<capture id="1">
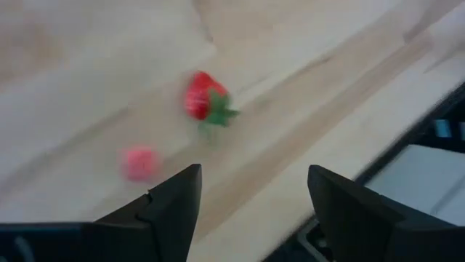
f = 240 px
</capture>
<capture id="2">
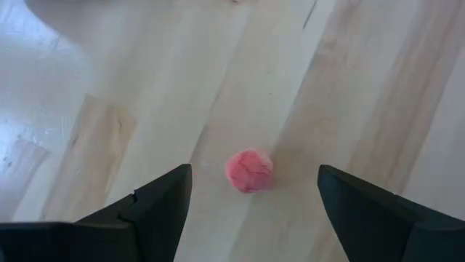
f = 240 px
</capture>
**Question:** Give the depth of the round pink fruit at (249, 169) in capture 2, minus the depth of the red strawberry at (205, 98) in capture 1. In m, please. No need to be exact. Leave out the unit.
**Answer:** -0.06

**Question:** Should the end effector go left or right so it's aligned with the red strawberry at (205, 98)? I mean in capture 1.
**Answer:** left

